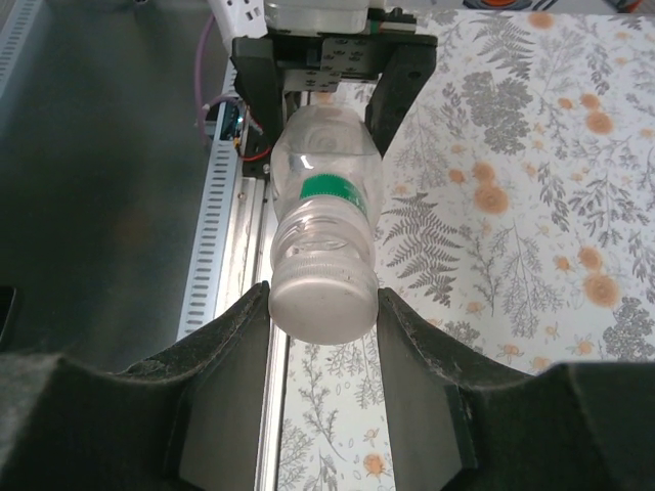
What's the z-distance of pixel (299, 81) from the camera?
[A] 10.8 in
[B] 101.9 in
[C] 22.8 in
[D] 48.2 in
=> [A] 10.8 in
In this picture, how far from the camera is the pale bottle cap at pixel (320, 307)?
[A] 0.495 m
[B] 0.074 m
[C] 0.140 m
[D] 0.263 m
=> [C] 0.140 m
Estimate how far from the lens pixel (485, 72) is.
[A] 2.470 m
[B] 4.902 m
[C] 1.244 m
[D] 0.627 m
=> [D] 0.627 m
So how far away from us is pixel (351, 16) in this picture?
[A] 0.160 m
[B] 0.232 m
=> [A] 0.160 m
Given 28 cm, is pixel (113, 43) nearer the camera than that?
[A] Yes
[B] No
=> [B] No
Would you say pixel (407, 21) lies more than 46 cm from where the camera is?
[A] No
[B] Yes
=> [A] No
